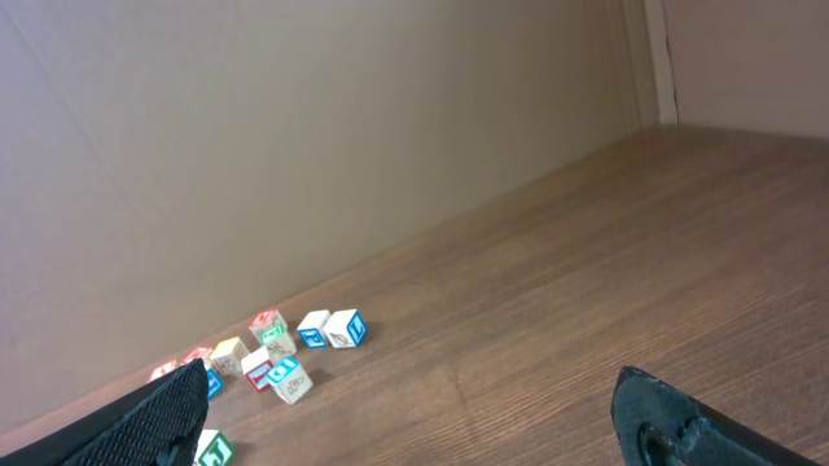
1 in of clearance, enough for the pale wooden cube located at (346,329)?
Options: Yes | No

No

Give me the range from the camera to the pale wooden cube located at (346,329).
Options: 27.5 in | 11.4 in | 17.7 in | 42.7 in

17.7 in

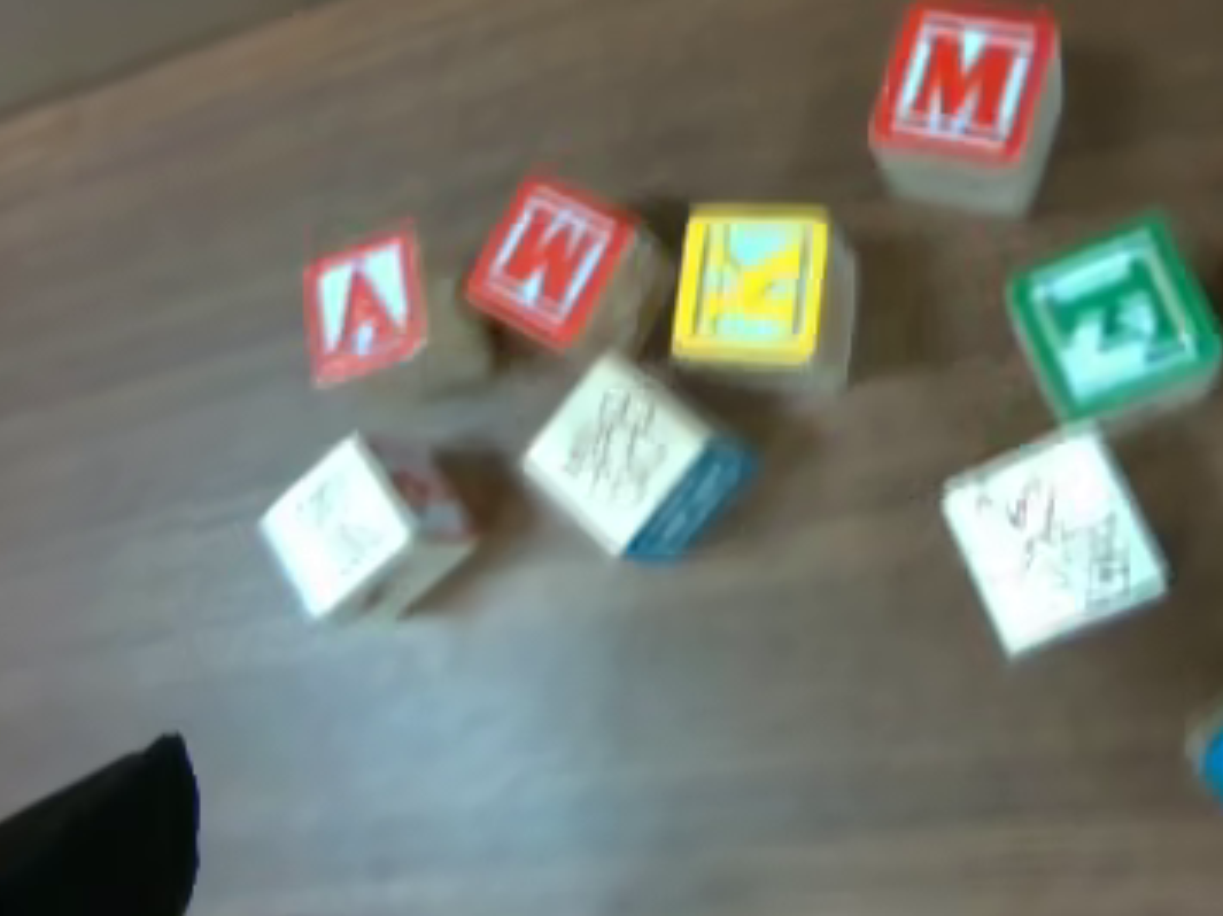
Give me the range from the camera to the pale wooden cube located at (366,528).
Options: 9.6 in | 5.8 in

9.6 in

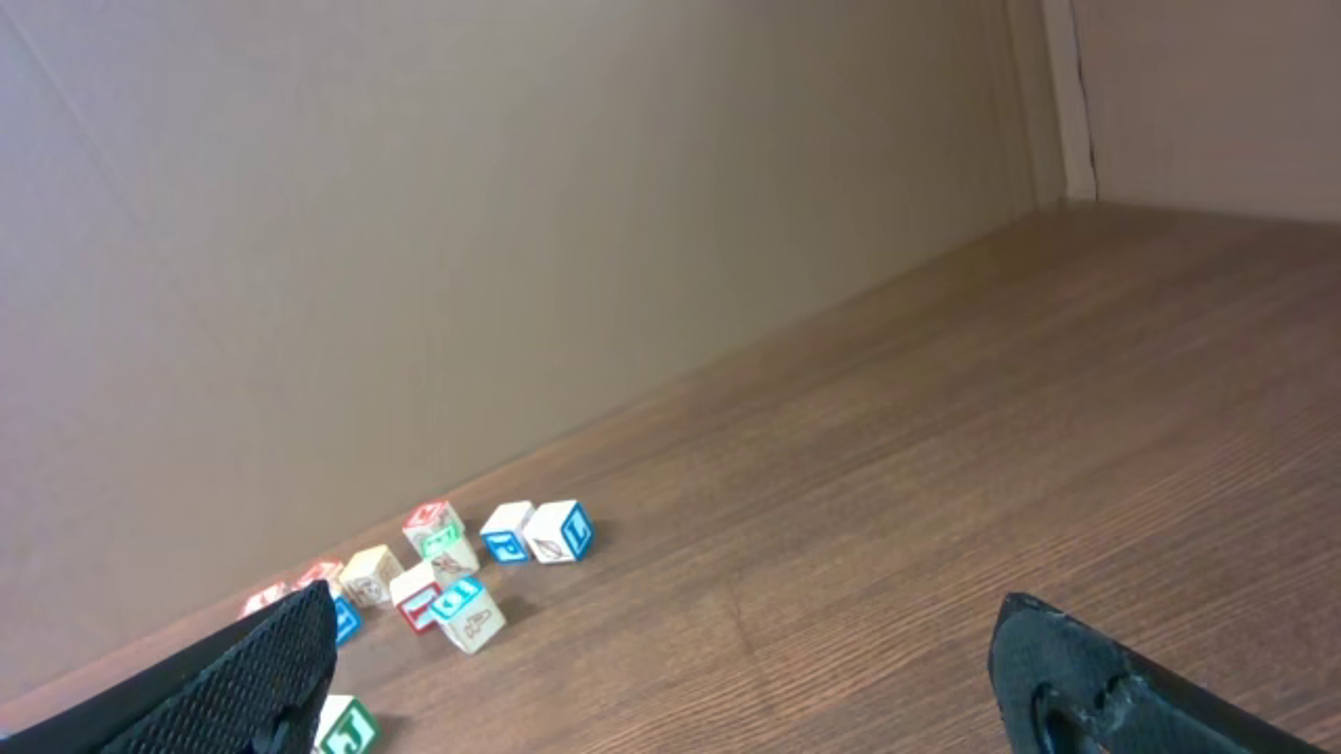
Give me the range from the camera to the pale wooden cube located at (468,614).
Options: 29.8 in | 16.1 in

16.1 in

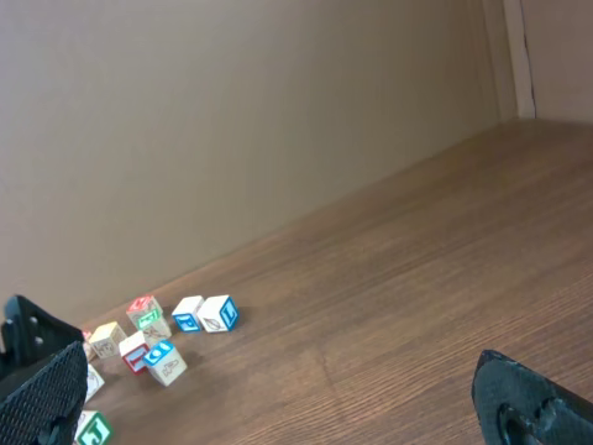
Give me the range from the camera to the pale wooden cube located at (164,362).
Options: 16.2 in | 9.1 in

16.2 in

